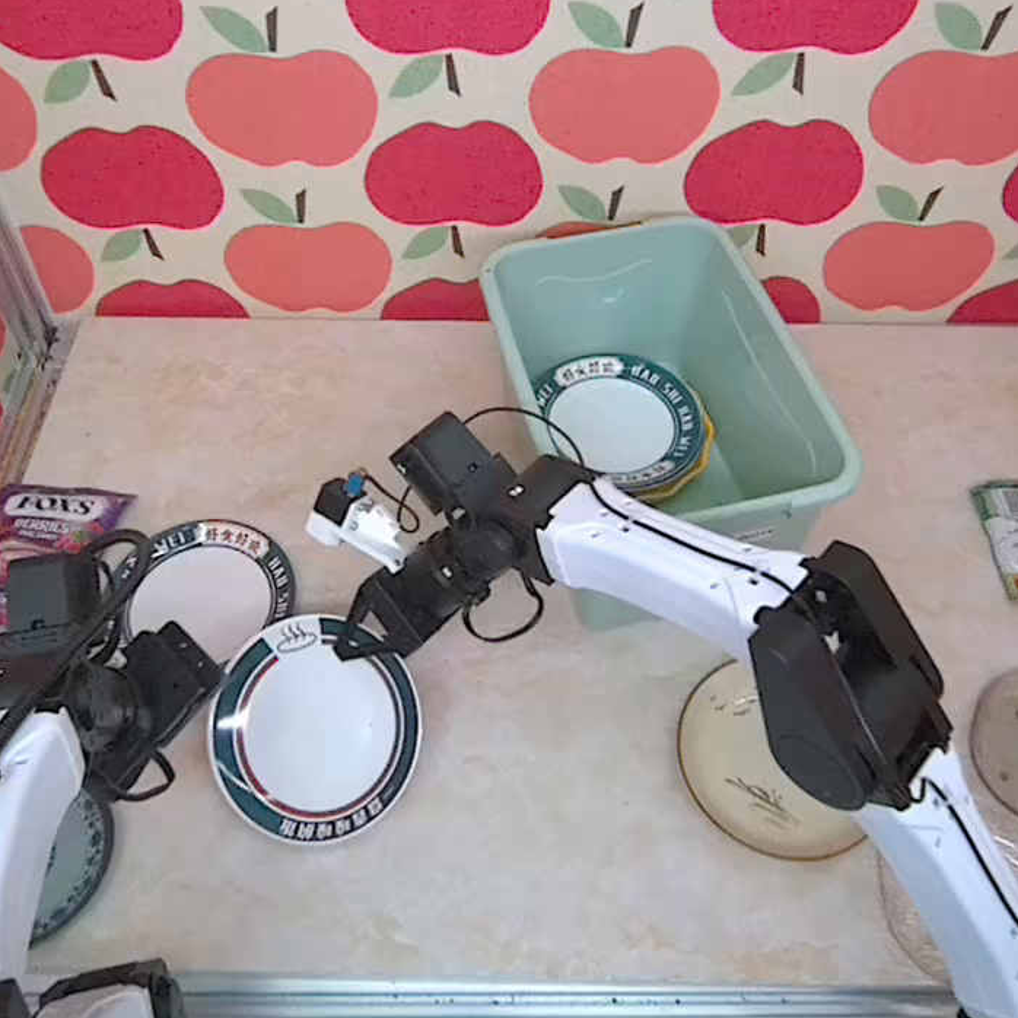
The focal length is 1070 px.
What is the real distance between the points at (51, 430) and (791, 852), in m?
0.847
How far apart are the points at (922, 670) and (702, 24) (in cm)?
65.3
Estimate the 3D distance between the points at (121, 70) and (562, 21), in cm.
42.4
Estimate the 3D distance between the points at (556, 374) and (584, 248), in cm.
15.8
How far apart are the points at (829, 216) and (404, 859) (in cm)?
78.9
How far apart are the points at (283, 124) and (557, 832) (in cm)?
71.7
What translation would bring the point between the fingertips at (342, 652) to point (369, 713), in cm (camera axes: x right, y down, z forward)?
2.6, 4.5, -2.3
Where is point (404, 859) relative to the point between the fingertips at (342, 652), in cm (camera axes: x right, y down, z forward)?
5.5, 15.9, -3.7
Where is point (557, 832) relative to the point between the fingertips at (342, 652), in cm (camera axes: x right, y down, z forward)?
18.0, 14.3, -2.0
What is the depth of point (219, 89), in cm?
104.0
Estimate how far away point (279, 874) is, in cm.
85.7
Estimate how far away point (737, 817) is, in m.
0.866
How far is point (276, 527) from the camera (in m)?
1.063
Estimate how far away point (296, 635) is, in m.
0.895
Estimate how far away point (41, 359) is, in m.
1.251
